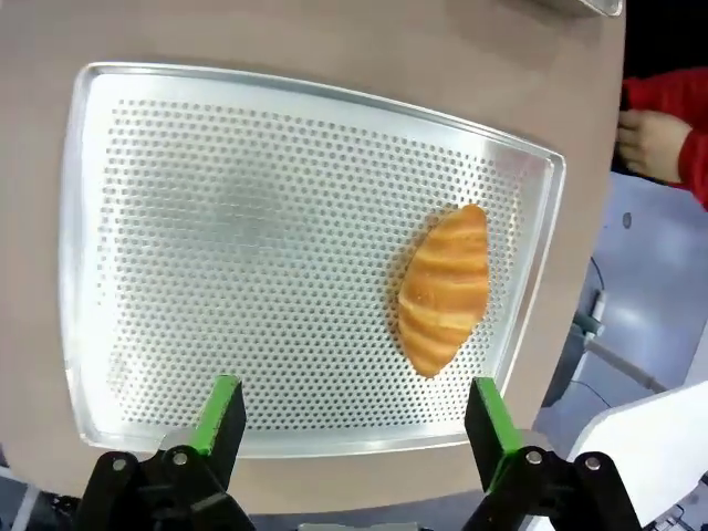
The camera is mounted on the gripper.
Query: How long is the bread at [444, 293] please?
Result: 120 millimeters.
